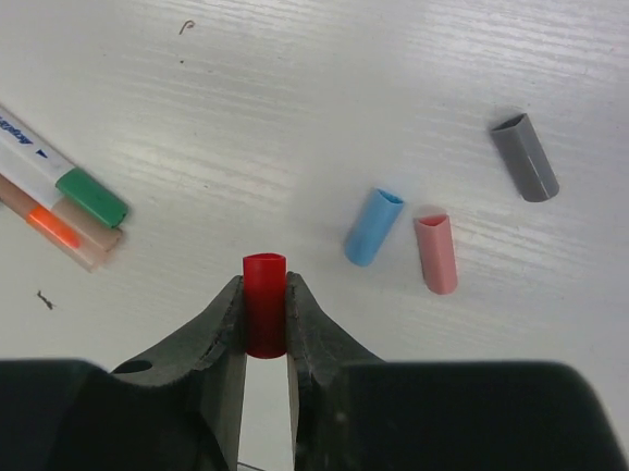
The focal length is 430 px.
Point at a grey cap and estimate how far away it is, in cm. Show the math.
Position in the image: (516, 139)
Edges: (507, 120), (546, 201)
Span in the image = sqrt((546 - 507)^2 + (201 - 120)^2) = 90 px
True span ≈ 3.2 cm
Depth = focal length * true span / span in the image = 430 * 3.2 / 90 = 15.3 cm
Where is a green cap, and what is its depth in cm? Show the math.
Position in the image: (81, 188)
Edges: (65, 175), (122, 220)
Span in the image = sqrt((122 - 65)^2 + (220 - 175)^2) = 73 px
True span ≈ 3.1 cm
Depth = focal length * true span / span in the image = 430 * 3.1 / 73 = 18.3 cm
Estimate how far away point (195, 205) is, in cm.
19.0
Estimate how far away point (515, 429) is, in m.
0.03
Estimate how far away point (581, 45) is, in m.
0.14
